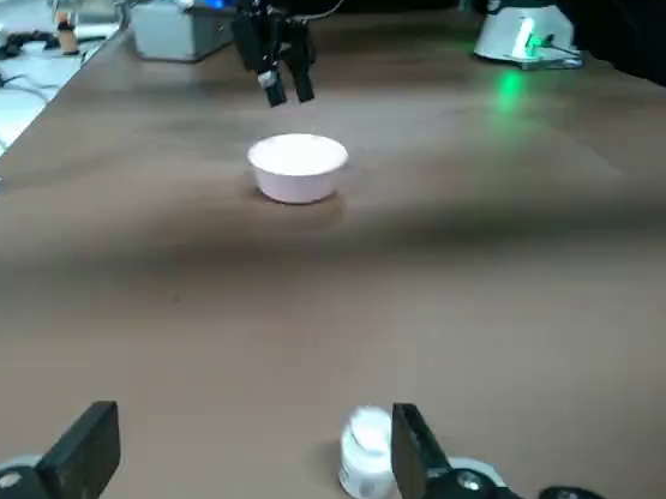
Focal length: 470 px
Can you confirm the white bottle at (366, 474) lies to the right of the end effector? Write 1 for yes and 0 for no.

1

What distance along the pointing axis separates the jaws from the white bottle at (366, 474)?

Approx. 9.7 centimeters.

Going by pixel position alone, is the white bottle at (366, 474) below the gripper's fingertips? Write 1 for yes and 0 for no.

1.

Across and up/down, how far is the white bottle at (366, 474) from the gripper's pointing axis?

Right 5.3 centimeters; down 8.4 centimeters.

